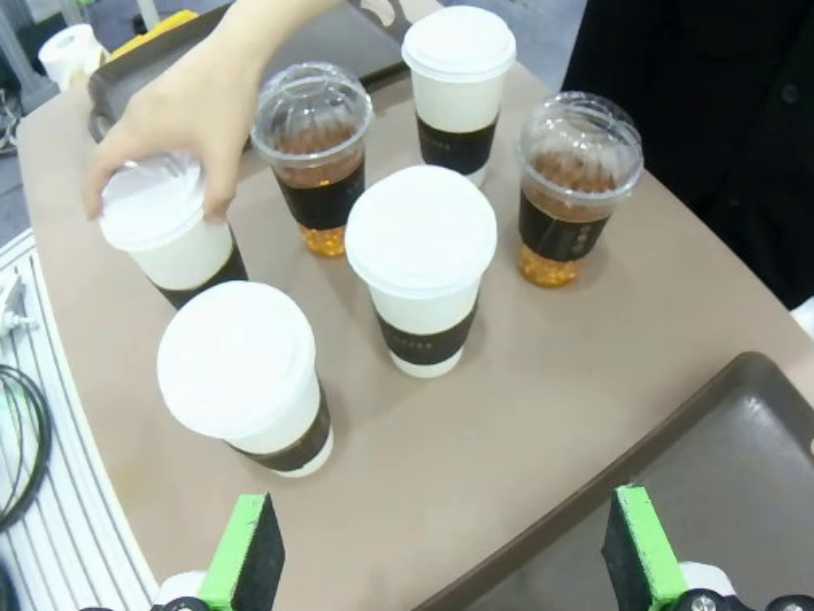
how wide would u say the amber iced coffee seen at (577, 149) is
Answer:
7.9 cm.
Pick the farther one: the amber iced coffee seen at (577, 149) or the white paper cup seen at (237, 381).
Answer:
The amber iced coffee.
